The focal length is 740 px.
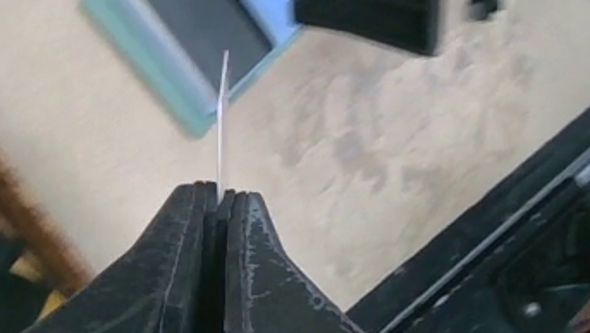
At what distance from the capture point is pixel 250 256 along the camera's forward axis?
0.104 meters

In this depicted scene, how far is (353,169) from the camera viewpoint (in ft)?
1.639

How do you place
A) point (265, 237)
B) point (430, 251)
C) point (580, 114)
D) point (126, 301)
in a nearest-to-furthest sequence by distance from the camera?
point (126, 301)
point (265, 237)
point (430, 251)
point (580, 114)

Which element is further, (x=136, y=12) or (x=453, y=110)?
(x=453, y=110)

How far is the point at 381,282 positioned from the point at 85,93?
0.764 ft

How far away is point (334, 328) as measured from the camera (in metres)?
0.081

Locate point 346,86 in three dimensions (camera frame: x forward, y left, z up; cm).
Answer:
(49.9, -3.4, 5.5)

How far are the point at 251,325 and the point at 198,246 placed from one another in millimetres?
28

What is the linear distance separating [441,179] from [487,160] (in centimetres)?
5.0

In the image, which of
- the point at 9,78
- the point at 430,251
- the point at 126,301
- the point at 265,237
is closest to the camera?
the point at 126,301

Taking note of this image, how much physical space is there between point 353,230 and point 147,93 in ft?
0.548

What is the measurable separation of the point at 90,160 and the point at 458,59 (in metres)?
0.291

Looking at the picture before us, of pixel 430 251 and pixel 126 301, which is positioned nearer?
pixel 126 301

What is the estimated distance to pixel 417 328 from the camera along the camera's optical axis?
51.8cm

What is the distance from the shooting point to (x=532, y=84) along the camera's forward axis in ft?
1.968

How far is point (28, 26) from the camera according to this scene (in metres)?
0.385

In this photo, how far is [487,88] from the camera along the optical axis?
0.572 meters

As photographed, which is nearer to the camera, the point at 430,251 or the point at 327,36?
the point at 327,36

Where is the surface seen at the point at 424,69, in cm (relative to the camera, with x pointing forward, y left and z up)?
(53.7, -9.3, 7.1)

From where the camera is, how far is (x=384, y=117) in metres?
0.516

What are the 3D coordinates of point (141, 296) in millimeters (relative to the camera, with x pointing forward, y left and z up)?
(89, 18, -15)

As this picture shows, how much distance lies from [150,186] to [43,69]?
8.8 centimetres

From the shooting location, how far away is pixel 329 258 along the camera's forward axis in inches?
19.14
